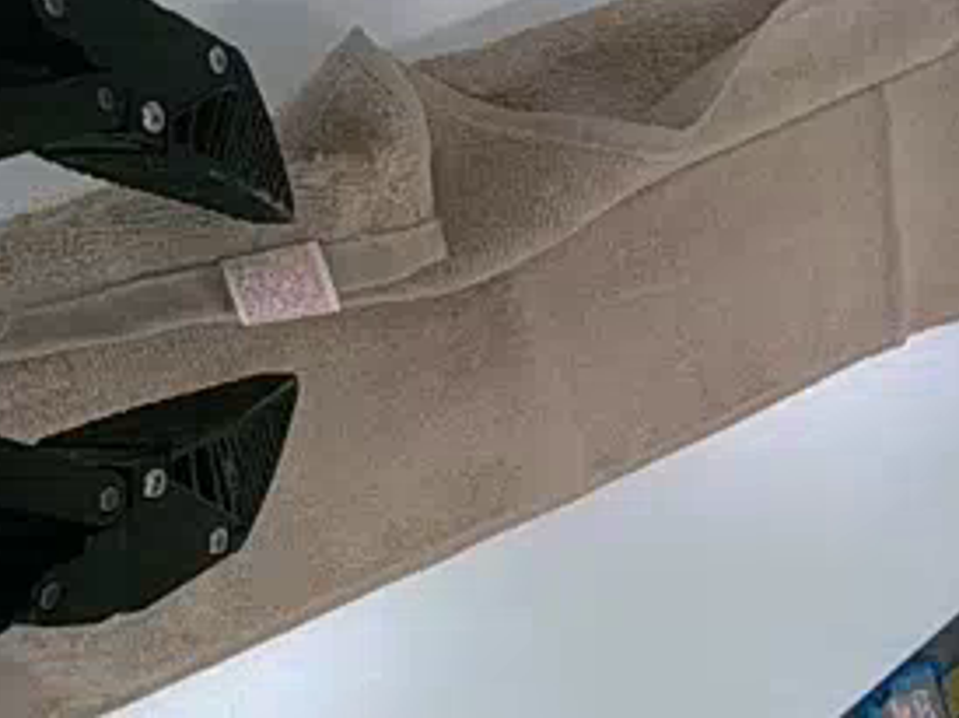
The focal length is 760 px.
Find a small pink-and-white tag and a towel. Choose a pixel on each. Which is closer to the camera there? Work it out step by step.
Small pink-and-white tag: at (281, 285), depth: about 23.8 cm
Towel: at (652, 204), depth: about 31.4 cm
Comparison: 23.8 < 31.4
Closer: small pink-and-white tag
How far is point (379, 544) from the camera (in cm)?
30.2
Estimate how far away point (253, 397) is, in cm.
17.4
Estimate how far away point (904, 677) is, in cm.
178.0
